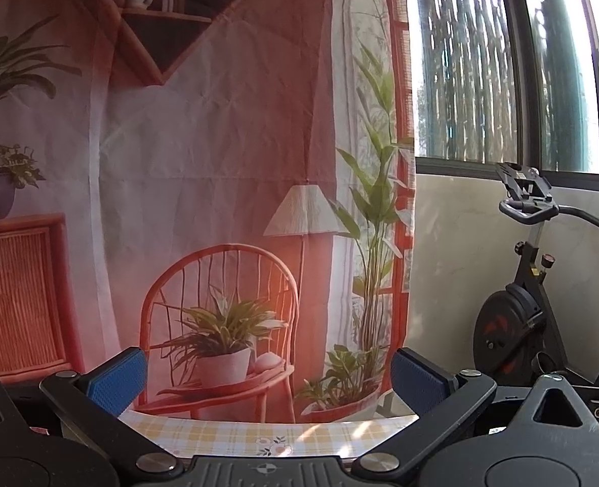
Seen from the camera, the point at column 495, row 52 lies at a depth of 1.672 m.
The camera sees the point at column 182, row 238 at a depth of 0.728 m.
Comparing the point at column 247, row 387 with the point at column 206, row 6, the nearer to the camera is the point at column 206, row 6.
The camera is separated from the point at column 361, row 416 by 1.183 m.
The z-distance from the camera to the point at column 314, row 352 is 1.023 m.
